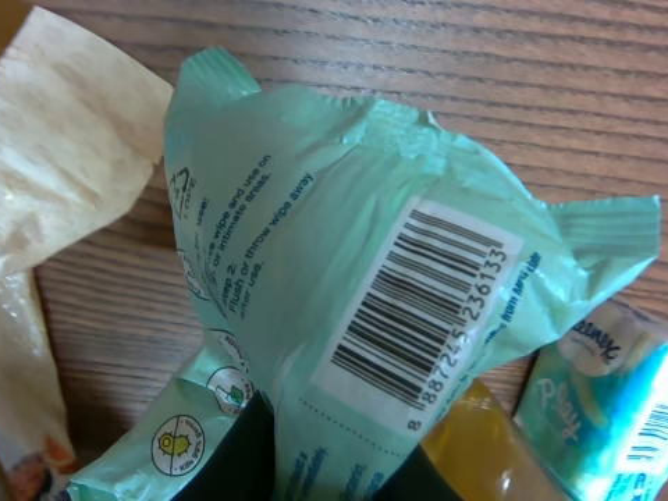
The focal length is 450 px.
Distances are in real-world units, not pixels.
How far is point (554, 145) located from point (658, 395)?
9.2 cm

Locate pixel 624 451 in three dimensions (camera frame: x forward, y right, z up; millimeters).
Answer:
(153, 97, -67)

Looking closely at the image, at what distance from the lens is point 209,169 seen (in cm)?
8.3

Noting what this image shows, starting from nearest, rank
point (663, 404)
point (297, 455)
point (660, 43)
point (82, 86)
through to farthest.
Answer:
1. point (297, 455)
2. point (82, 86)
3. point (663, 404)
4. point (660, 43)

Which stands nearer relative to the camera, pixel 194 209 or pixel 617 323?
pixel 194 209

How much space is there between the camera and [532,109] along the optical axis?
0.546 feet

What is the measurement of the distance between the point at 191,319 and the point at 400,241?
0.398 ft

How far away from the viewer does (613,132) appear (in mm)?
175

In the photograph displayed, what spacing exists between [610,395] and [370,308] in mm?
131

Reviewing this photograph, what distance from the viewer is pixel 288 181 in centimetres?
7.4

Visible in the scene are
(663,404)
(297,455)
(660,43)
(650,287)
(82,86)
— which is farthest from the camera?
(650,287)

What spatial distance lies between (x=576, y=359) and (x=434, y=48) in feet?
0.407

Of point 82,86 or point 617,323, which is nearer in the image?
point 82,86

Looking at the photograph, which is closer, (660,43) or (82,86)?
(82,86)

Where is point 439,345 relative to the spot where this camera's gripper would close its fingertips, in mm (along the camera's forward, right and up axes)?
(-33, 19, 21)

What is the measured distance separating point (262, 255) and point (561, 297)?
45 millimetres

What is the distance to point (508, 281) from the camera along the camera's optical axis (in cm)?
6.3

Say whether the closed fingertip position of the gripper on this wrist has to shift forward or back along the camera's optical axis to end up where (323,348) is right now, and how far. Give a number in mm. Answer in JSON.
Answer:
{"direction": "back", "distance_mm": 29}

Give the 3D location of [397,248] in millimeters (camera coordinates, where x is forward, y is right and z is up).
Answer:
(65, 9, 0)

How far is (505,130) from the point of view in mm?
167

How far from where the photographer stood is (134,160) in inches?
5.22

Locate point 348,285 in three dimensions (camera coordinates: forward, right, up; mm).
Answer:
(66, 2, -5)

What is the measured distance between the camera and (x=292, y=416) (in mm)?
67

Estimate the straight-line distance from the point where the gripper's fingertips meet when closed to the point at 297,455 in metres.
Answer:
0.028

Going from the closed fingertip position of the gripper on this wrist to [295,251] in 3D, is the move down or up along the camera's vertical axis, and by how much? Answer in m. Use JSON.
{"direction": "up", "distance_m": 0.034}

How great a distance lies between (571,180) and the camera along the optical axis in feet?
0.580
